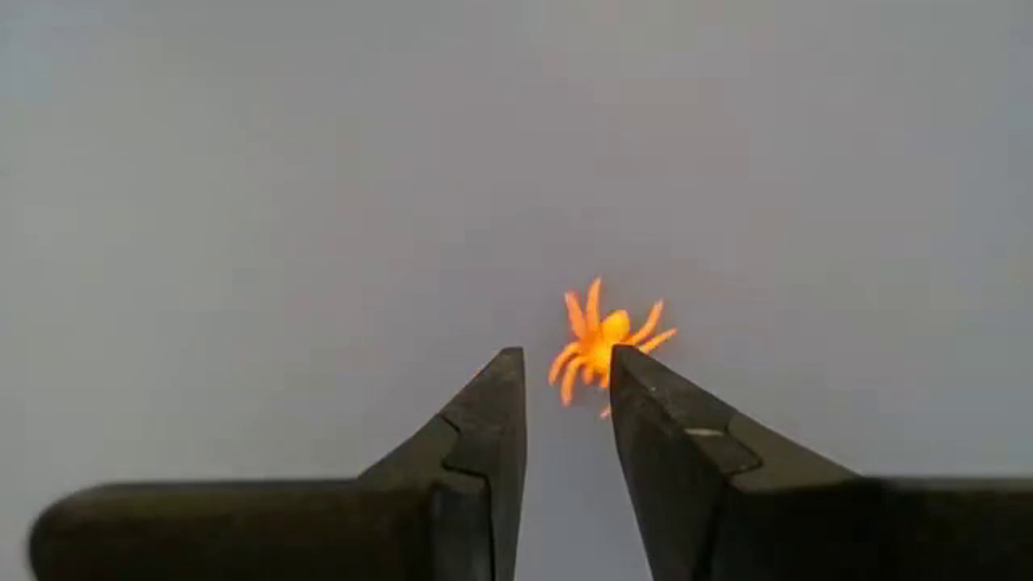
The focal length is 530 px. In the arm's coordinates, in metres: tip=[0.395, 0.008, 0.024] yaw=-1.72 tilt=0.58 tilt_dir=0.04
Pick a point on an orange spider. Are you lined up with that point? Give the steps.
Orange spider: pixel (598, 336)
Going straight down, the gripper lands at: (566, 381)
Gap right in the picture ≈ 0.007 m
Gap up in the picture ≈ 0.011 m
Picture right, in the arm's axes = (cos(yaw), sin(yaw)) = (cos(-1.72), sin(-1.72)) = (-0.149, -0.989)
Picture up, in the arm's axes = (-sin(yaw), cos(yaw)) = (0.989, -0.149)
Move = gap right * picture right + gap up * picture up = 0.007 * (-0.149, -0.989) + 0.011 * (0.989, -0.149) = (0.010, -0.009) m
New position = tip + move = (0.395, 0.008) + (0.010, -0.009) = (0.405, -0.001) m
Distance to move = sqrt(0.010^2 + (-0.009)^2) = 0.013 m
Lined up (within 0.02 m)? 0.013 < 0.02, so yes
